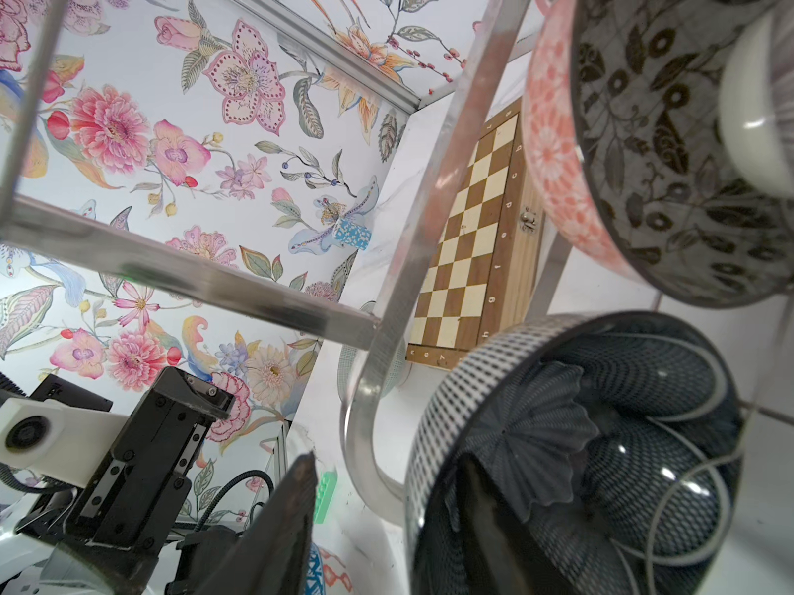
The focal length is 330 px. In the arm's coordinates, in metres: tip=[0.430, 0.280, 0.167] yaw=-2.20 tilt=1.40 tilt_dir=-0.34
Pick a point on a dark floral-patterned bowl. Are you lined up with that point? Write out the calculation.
Dark floral-patterned bowl: at (583, 407)
Spot straight below the gripper: (586, 511)
Error right in the image: about 0.021 m
Error up in the image: about 0.029 m
Image right, in the arm's axes = (cos(yaw), sin(yaw)) = (cos(-2.20), sin(-2.20)) = (-0.589, -0.808)
Image up, in the arm's axes = (-sin(yaw), cos(yaw)) = (0.808, -0.589)
Move = error right * image right + error up * image up = 0.021 * (-0.589, -0.808) + 0.029 * (0.808, -0.589) = (0.011, -0.034) m
New position = tip + move = (0.430, 0.280) + (0.011, -0.034) = (0.441, 0.246) m
Distance to move = sqrt(0.011^2 + (-0.034)^2) = 0.036 m
Lined up (within 0.02 m)? 0.036 >= 0.02, so no
